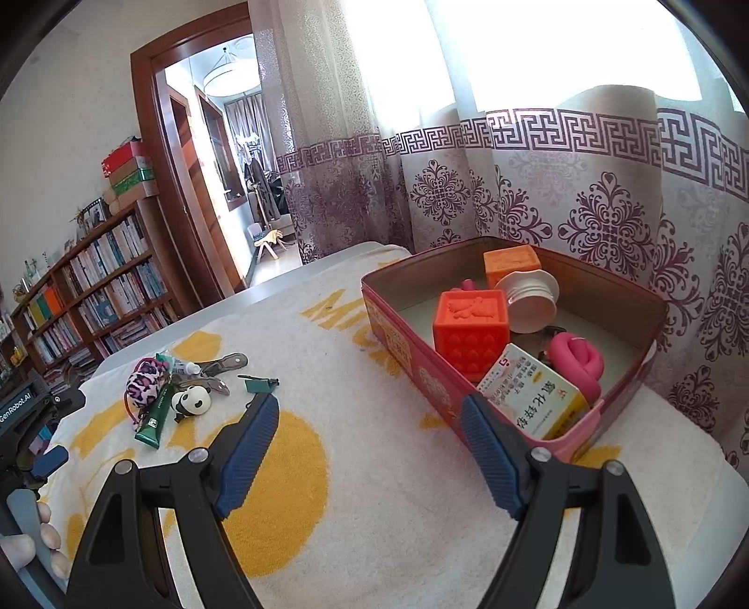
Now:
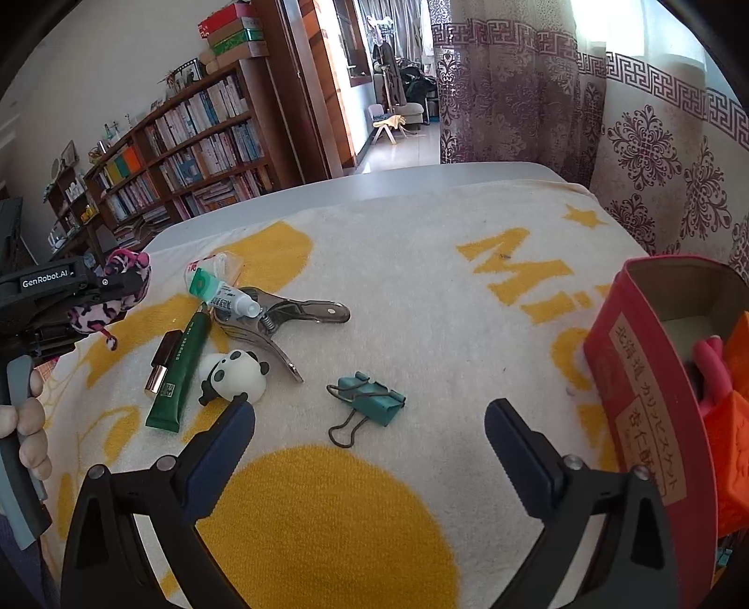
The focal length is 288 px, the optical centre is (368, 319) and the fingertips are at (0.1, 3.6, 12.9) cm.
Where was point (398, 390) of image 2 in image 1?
[274, 377]
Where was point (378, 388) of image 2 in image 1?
[265, 379]
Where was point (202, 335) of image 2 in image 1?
[170, 391]
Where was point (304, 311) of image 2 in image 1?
[223, 365]
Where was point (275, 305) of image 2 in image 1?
[207, 367]
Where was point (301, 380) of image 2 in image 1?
[228, 393]
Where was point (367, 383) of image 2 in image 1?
[259, 379]
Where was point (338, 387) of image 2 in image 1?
[247, 389]
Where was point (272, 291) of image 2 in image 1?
[203, 361]
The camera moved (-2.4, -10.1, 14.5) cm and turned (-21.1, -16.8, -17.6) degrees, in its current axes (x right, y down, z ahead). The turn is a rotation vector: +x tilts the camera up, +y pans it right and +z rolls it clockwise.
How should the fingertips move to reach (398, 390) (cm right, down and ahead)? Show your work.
Same point in image 1: (274, 377)
Lens distortion: small
With the camera's turn undone = (274, 377) rotated by (21.1, 16.8, 17.6) degrees = (365, 253)
Disparity in y = 253 - 390 = -137 px
Pixels from centre = 253 - 319 = -66 px
Depth = (focal length * move down - pixels from centre * move ahead) / disparity = (288 * (-10.1) - (-66) * 14.5) / (-137) = (-2908.8 - (-957)) / (-137) = -1951.8 / (-137) = 14.2 cm
Right of the camera = (x - centre x) * depth / focal length = (398 - 368) * 14.2 / 288 = 1.5 cm
Down from the camera = (y - centre y) * depth / focal length = (390 - 319) * 14.2 / 288 = 3.5 cm
Offset = (right, down, depth) - fingertips = (1.5, 3.5, 14.2) - (0.1, 3.6, 12.9) = (1.4, -0.1, 1.3) cm
Would closing now pinch that exact spot? maybe
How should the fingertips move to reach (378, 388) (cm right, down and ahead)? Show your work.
Same point in image 1: (265, 379)
Lens distortion: small
With the camera's turn undone = (265, 379) rotated by (21.1, 16.8, 17.6) degrees = (356, 253)
Disparity in y = 253 - 388 = -135 px
Pixels from centre = 253 - 319 = -66 px
Depth = (focal length * move down - pixels from centre * move ahead) / disparity = (288 * (-10.1) - (-66) * 14.5) / (-135) = (-2908.8 - (-957)) / (-135) = -1951.8 / (-135) = 14.5 cm
Right of the camera = (x - centre x) * depth / focal length = (378 - 368) * 14.5 / 288 = 0.5 cm
Down from the camera = (y - centre y) * depth / focal length = (388 - 319) * 14.5 / 288 = 3.5 cm
Offset = (right, down, depth) - fingertips = (0.5, 3.5, 14.5) - (0.1, 3.6, 12.9) = (0.4, -0.1, 1.6) cm
Would closing now pinch that exact spot? maybe
